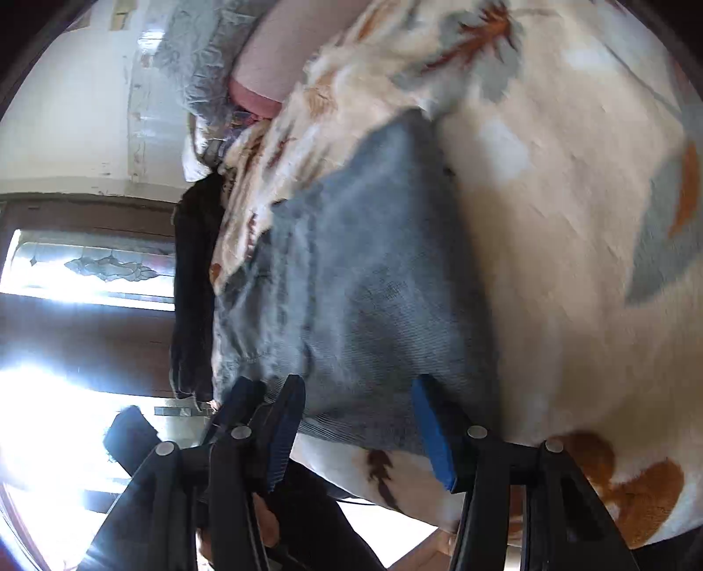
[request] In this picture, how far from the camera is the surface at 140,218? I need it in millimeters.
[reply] Roughly 1008 millimeters.
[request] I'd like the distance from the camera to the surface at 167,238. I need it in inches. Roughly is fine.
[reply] I'd say 44 inches.
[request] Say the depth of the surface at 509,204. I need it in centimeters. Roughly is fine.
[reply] Close to 10 centimeters.
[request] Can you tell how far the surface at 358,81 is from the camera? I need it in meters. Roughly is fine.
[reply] 0.18 meters.
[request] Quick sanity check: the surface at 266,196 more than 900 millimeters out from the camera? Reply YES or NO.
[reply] NO
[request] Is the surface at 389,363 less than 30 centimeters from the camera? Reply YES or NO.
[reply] YES
